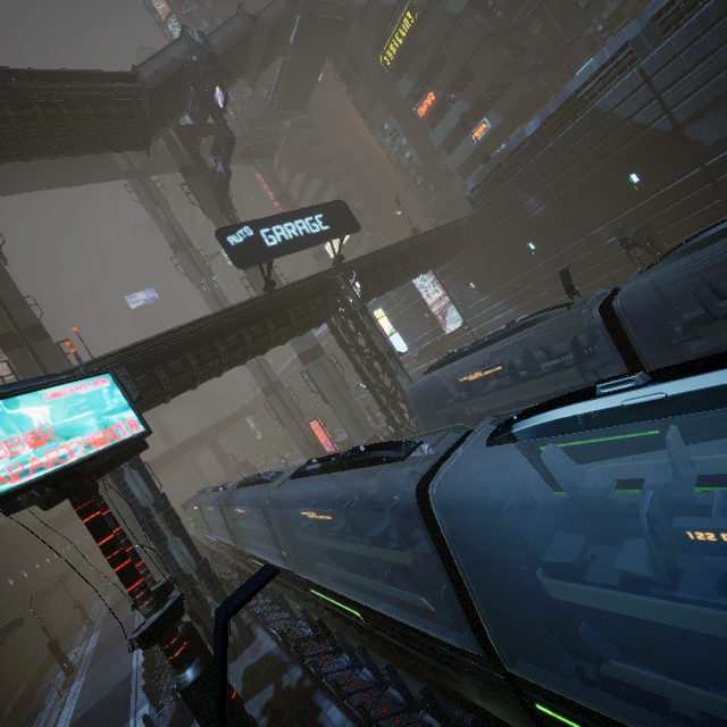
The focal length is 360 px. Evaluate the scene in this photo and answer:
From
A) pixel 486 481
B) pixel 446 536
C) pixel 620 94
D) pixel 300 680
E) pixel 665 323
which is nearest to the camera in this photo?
pixel 446 536

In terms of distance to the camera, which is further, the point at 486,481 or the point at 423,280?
the point at 423,280

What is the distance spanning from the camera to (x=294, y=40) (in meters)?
37.2

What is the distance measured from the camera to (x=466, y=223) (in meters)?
28.2

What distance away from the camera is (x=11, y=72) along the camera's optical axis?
19.6 metres

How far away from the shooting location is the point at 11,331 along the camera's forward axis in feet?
68.8

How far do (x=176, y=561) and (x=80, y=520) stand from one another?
9056 cm

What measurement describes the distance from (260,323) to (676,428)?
16.8 metres

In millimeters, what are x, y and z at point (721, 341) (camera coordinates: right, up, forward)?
(12378, 765, 12555)

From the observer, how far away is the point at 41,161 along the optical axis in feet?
120

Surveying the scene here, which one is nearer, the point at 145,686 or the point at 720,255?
the point at 145,686

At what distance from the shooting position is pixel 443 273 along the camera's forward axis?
3164cm

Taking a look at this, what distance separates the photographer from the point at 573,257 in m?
24.1

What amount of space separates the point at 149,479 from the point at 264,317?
858cm

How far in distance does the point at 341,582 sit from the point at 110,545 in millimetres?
7369

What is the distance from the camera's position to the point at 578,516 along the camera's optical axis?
5.31 meters

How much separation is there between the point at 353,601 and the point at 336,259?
52.1 feet

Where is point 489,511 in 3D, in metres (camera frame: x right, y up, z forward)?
(1.96, -2.31, 5.68)

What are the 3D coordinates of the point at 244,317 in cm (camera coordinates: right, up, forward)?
(-563, 218, 1725)

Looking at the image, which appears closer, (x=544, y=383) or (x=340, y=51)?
(x=544, y=383)

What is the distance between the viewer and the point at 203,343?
16.2 meters

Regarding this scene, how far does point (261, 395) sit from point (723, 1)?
230 feet

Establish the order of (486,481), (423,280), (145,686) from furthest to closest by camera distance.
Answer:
(423,280), (145,686), (486,481)
